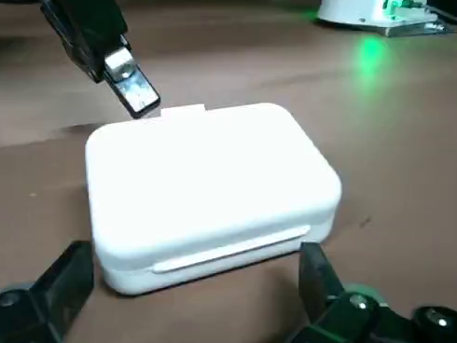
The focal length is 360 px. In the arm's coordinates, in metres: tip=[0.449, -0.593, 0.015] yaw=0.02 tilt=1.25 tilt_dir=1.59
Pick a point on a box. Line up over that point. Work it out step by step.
Box: at (211, 185)
Spot straight below the gripper: (197, 246)
Error right in the picture ≈ 0.006 m
Error up in the picture ≈ 0.008 m
Picture right, in the arm's axes = (cos(yaw), sin(yaw)) = (cos(0.02), sin(0.02)) = (1.000, 0.020)
Picture up, in the arm's axes = (-sin(yaw), cos(yaw)) = (-0.020, 1.000)
Move = error right × picture right + error up × picture up = 0.006 × (1.000, 0.020) + 0.008 × (-0.020, 1.000) = (0.006, 0.008) m
Goal = tip + move = (0.449, -0.593) + (0.006, 0.008) = (0.455, -0.585) m
Distance to move = √(0.006² + 0.008²) = 0.010 m
Lined up to begin with (within 0.02 m)? 0.010 < 0.02, so yes
